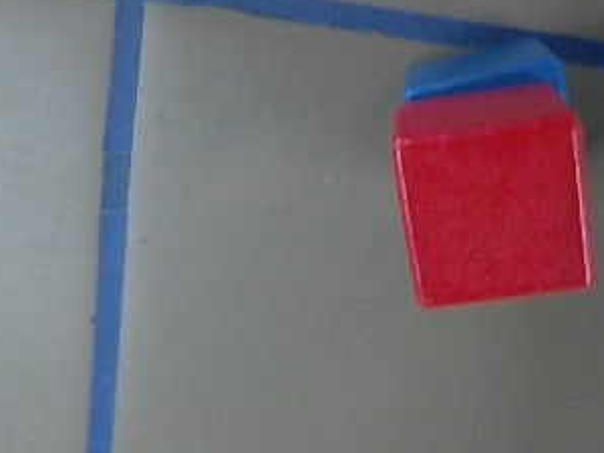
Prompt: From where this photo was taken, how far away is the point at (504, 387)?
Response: 396 millimetres

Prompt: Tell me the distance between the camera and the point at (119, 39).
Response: 365 millimetres

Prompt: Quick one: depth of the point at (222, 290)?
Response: 396 millimetres

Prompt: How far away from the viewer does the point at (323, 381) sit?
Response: 405 millimetres

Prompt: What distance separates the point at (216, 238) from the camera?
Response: 388 millimetres

